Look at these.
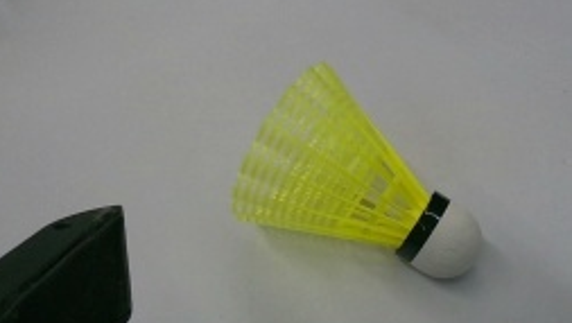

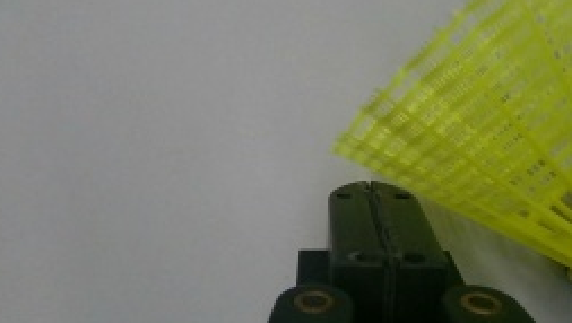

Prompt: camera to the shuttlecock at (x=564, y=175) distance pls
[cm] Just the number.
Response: 8.4

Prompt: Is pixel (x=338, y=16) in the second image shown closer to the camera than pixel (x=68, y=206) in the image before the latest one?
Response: Yes.

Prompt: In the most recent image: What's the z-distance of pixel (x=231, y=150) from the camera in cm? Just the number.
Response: 13.6

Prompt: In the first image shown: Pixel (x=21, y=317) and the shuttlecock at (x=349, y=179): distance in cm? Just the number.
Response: 11.2

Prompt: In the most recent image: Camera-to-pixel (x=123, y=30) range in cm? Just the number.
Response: 15.8

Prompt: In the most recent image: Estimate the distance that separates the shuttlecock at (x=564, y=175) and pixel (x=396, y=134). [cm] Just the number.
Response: 3.1

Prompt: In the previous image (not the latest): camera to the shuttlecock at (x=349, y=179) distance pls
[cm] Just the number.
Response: 15.9

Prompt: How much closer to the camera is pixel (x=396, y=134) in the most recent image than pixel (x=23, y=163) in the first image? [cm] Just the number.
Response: 15.5

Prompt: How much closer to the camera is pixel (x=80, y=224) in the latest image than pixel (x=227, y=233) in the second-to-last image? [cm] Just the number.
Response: 5.9

